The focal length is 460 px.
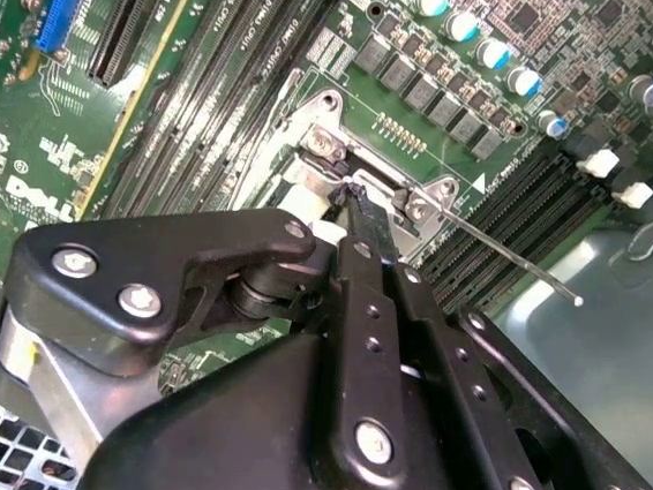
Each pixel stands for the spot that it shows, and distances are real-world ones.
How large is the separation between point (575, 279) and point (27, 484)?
29.5 centimetres

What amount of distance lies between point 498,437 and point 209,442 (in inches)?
1.90

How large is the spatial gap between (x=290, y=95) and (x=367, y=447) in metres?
0.127

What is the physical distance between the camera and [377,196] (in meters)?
0.175

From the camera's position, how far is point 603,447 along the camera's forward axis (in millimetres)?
94

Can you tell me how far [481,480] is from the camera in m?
0.069

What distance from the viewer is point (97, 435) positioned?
0.062 meters

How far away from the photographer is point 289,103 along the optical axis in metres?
0.161

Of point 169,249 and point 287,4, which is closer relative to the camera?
point 169,249

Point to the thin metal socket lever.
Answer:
(509, 255)

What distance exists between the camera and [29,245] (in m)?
0.070

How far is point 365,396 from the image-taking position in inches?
2.82

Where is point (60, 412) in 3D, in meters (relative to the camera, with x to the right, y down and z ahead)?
(-0.040, 0.025, 0.068)

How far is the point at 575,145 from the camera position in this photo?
5.97 inches

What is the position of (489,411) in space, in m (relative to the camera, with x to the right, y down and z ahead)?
(0.030, 0.030, 0.083)

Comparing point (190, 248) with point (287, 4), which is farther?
point (287, 4)

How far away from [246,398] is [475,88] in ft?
0.442
